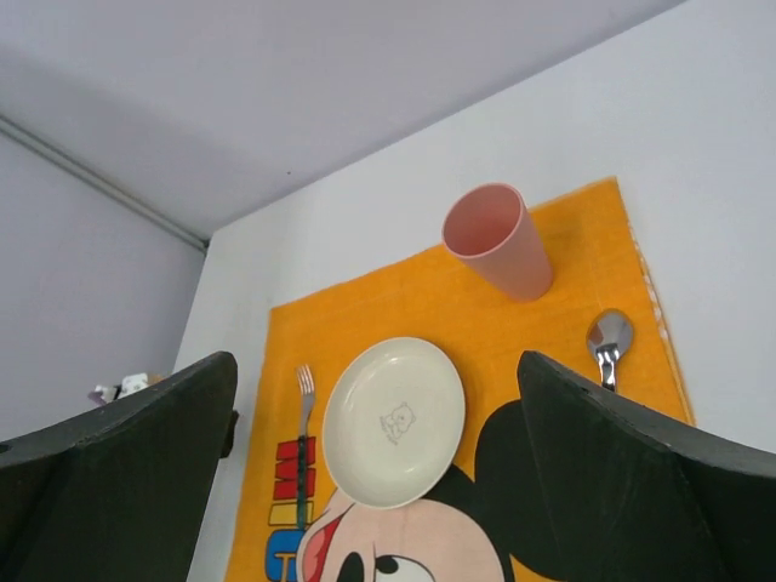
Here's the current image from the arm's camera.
How broad is the round pink plastic cup @ [489, 230]? No need to be exact. Say it as you would aloud.
Answer: seventy-eight millimetres
What is the longest measurement of the round pink plastic cup @ [489, 230]? No need to be exact. Say it as you would aloud.
Answer: one hundred thirty-one millimetres
Is the spoon @ [610, 334] farther from the camera than the plate @ [394, 417], or is it the other way around?
Answer: the plate
